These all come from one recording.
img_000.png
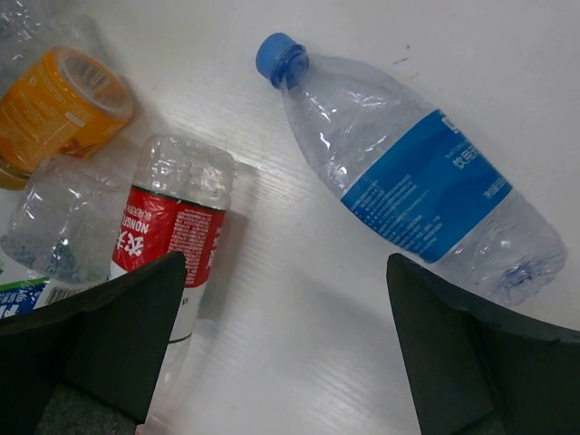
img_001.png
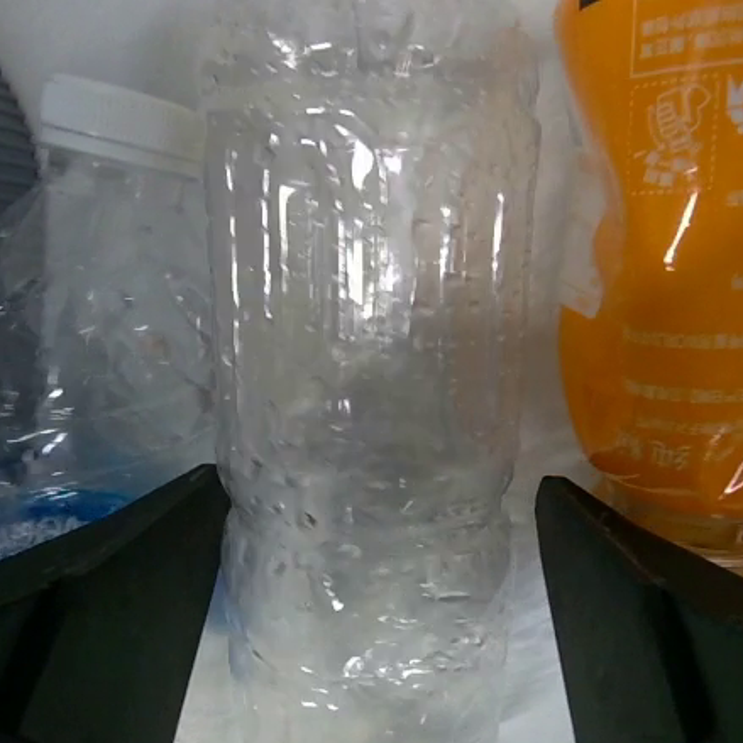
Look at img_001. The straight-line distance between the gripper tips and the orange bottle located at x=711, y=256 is 8.3 centimetres.
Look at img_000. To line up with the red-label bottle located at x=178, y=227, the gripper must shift left.
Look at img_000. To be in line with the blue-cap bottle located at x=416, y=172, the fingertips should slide 7.1 centimetres right.
